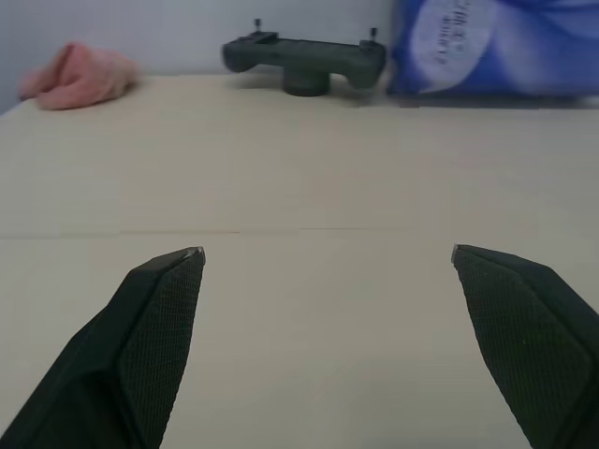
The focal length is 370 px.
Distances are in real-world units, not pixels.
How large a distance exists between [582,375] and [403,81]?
0.412m

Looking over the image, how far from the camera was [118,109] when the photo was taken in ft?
1.421

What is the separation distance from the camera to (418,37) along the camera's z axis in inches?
15.54

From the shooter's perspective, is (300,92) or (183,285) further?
(300,92)

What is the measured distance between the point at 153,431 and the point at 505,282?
0.249 ft

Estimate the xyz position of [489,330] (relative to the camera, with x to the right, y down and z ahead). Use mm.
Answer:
(44, 24, 84)

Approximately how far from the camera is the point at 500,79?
0.398m

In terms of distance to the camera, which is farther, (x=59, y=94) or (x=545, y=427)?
(x=59, y=94)

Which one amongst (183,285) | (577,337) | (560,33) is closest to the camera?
(577,337)

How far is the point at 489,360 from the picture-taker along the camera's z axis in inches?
3.31

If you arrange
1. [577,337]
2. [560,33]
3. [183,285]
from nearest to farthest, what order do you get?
[577,337], [183,285], [560,33]

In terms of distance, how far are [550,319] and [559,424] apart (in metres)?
0.018

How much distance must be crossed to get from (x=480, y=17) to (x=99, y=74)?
0.438 meters

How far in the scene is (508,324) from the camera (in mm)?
77

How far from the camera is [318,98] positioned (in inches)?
17.89

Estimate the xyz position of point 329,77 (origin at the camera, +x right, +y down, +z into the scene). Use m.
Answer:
(0.041, -0.183, 0.454)

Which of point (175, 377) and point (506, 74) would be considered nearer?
point (175, 377)

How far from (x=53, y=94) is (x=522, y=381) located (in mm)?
524

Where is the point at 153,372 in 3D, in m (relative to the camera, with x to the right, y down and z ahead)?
(-0.027, 0.027, 0.069)

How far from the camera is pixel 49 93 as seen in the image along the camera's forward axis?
441 millimetres

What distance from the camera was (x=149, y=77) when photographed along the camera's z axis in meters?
0.540

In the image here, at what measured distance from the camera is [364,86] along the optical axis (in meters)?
0.422

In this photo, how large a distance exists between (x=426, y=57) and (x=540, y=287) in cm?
39.3
